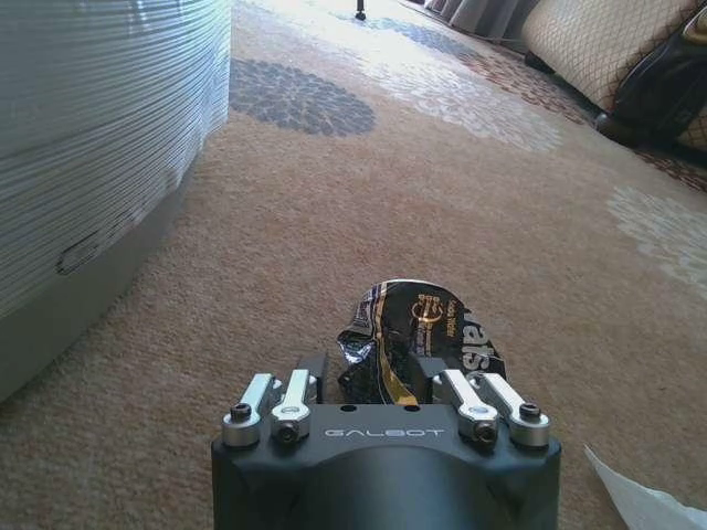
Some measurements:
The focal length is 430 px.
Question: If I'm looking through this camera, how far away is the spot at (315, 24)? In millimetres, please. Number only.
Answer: 1011

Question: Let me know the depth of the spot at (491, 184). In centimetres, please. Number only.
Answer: 55

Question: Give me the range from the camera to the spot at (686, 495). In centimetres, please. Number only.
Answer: 26

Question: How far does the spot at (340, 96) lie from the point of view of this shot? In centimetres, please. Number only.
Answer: 65

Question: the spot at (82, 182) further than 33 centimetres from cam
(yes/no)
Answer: no

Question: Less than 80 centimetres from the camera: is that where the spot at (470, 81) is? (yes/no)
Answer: no

